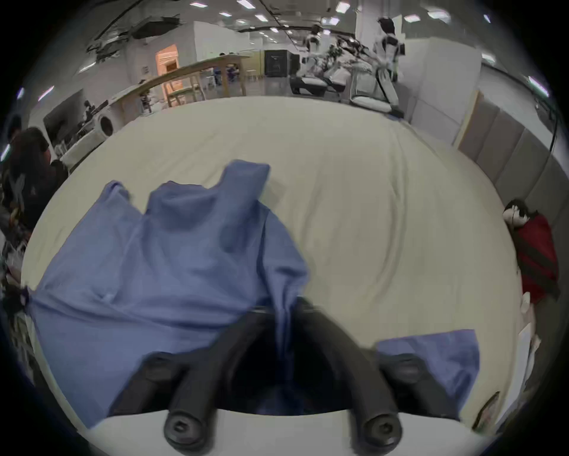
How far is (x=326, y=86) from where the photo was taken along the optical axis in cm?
237.9

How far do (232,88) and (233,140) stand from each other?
17.371 ft

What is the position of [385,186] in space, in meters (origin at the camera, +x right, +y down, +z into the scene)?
(0.150, -0.062, 0.217)

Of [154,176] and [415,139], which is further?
[415,139]

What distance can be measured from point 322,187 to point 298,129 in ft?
0.662

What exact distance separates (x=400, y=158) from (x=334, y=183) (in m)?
0.211

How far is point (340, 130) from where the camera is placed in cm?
34.1

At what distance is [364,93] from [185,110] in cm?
486.6

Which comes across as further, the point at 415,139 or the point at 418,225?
the point at 415,139

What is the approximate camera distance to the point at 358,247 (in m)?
0.158

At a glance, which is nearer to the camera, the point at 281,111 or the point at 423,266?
the point at 423,266

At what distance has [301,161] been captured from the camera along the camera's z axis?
243 millimetres

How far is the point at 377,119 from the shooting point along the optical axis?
18.68 inches

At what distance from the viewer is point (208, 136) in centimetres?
31.0

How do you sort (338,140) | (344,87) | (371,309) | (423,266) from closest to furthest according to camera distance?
1. (371,309)
2. (423,266)
3. (338,140)
4. (344,87)

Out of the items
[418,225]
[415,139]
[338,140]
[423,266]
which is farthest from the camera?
[415,139]

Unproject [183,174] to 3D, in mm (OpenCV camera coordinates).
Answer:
(-159, -85, 224)

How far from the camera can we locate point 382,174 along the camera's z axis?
9.29 inches

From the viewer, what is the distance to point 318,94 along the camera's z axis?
8.186ft

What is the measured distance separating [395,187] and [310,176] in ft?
0.445

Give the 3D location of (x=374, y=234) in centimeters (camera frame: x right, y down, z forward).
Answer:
(9.7, 0.7, 16.6)

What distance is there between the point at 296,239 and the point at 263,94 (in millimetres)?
3937

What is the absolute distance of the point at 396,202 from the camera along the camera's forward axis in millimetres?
198
